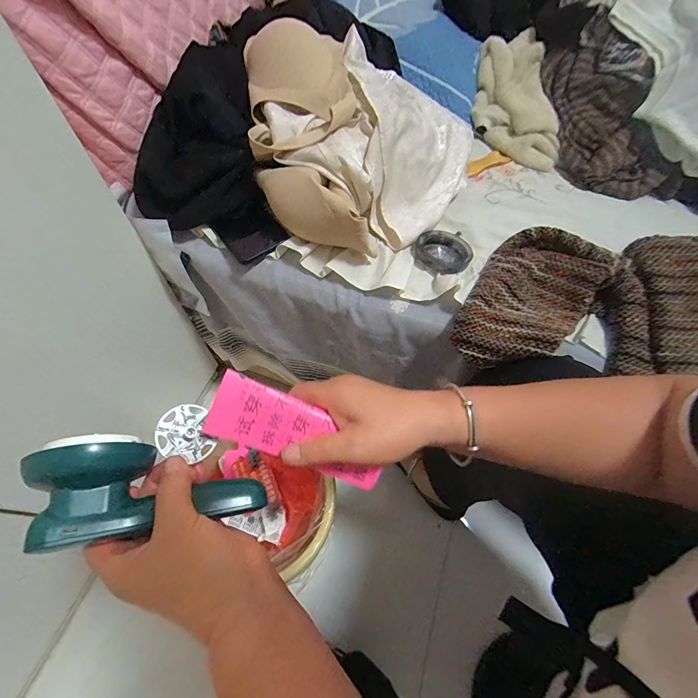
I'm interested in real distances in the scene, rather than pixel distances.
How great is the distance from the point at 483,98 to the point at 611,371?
0.59m

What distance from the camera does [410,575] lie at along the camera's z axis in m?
0.69

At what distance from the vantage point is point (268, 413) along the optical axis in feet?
0.90

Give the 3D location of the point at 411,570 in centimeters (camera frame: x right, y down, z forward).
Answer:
(12.1, 43.0, 69.2)

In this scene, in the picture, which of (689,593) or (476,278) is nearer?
(689,593)

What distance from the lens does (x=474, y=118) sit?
684 mm

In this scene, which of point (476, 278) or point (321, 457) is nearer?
point (321, 457)

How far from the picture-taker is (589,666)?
252mm

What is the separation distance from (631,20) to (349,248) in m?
1.01

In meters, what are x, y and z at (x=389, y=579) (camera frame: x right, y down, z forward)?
(0.078, 0.441, 0.684)

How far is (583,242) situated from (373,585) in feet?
2.21

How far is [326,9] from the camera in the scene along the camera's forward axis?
615mm

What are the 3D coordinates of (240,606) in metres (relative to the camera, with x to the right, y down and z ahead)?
(-0.065, 0.154, 0.213)

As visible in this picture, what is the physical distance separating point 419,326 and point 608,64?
0.80m

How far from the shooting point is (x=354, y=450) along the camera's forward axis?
25.7cm

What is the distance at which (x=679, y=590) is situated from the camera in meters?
0.23

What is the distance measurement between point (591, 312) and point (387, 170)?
0.32m

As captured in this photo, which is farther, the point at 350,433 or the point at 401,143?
the point at 401,143

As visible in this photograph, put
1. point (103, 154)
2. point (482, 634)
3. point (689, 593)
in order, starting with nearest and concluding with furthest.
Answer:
1. point (689, 593)
2. point (103, 154)
3. point (482, 634)

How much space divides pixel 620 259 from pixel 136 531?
588 mm

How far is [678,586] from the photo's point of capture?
0.773ft

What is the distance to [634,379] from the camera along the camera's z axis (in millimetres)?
313

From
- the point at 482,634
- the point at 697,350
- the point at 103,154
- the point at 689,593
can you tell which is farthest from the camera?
the point at 482,634
